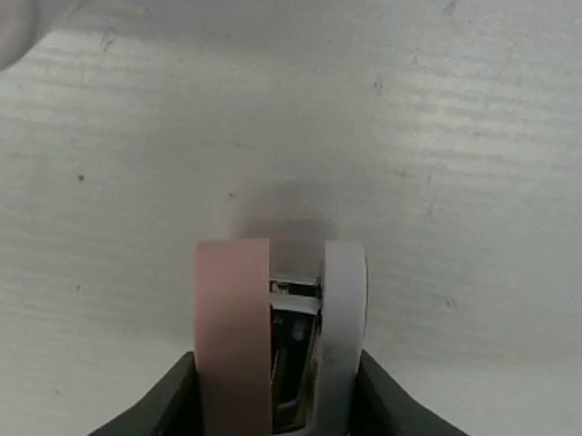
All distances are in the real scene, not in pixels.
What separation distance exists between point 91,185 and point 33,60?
0.029 metres

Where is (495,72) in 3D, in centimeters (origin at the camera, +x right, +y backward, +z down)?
(4.1, -13.2, -2.9)

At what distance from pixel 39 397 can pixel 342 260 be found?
0.339ft

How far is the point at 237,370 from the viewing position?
4.80 inches

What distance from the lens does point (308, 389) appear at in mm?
127

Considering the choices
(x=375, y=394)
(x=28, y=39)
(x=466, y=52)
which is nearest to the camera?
(x=28, y=39)

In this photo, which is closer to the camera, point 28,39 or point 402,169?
point 28,39

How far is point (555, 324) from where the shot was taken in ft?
0.526

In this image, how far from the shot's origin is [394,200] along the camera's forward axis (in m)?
0.145

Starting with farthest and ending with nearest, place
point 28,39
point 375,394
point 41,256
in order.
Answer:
point 41,256 > point 375,394 > point 28,39

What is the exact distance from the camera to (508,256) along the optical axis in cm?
15.2

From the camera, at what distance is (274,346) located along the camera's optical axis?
12.6cm

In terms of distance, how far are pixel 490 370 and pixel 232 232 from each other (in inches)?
3.08

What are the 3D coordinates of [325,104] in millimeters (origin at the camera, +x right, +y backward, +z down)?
(7, -136, -23)

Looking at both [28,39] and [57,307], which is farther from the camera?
[57,307]

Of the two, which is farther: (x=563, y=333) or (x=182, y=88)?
(x=563, y=333)

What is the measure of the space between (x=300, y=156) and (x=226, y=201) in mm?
20

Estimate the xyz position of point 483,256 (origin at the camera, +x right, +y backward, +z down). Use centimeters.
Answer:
(4.6, -15.2, 0.9)

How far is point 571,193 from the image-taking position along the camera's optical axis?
14.4 centimetres

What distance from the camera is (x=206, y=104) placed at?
5.34 inches

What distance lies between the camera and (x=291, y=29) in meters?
0.129

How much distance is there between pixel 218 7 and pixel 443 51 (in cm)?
4.5

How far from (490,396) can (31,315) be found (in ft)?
0.406
